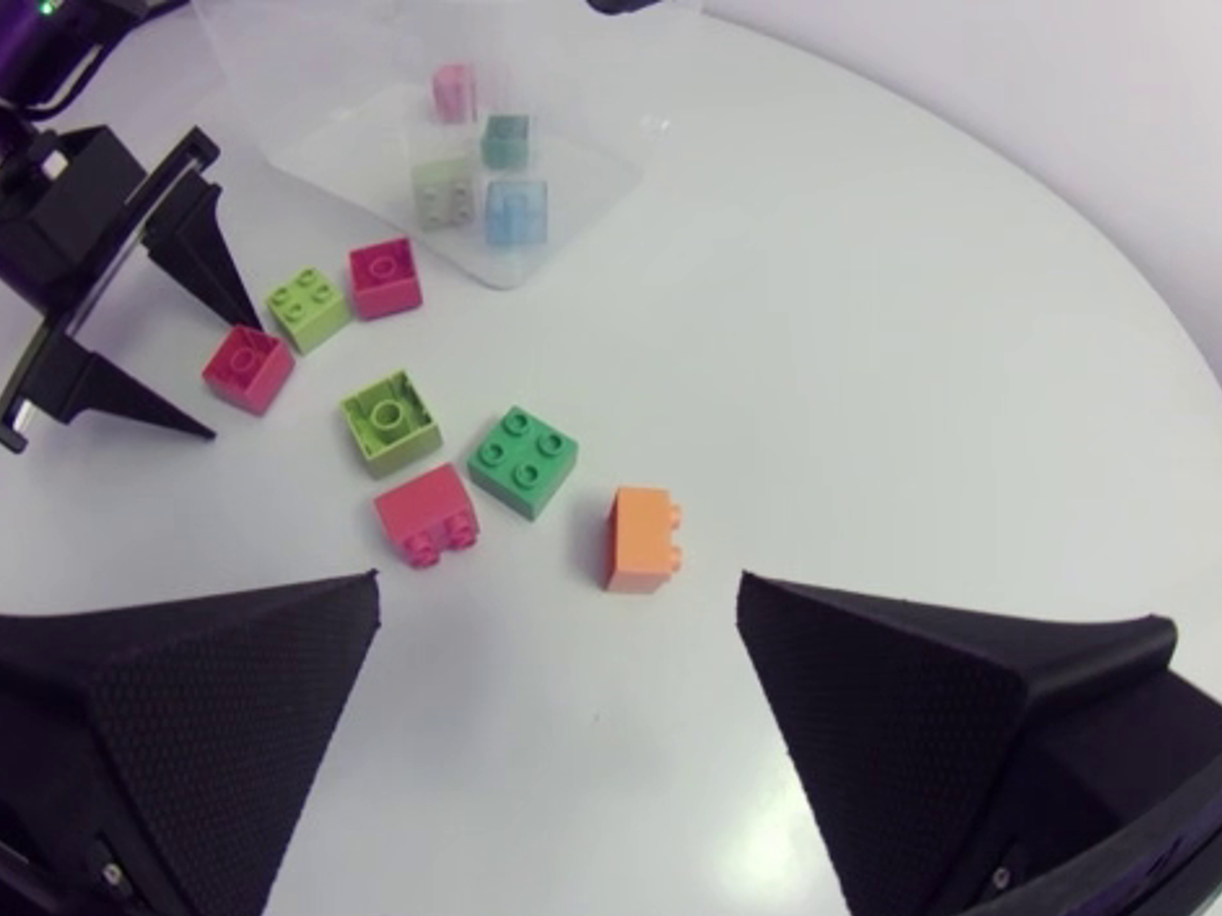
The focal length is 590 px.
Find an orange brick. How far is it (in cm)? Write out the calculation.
Position in the image: (642, 541)
Endpoints: (605, 538), (675, 542)
Span in the image = √((675 − 605)² + (542 − 538)²) = 70 px
Real span ≈ 2.4 cm
Depth = focal length × real span ÷ span in the image = 590 × 2.4 ÷ 70 = 20.2 cm
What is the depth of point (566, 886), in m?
0.168
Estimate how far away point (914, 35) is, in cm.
39.9
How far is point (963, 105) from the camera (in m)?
0.423
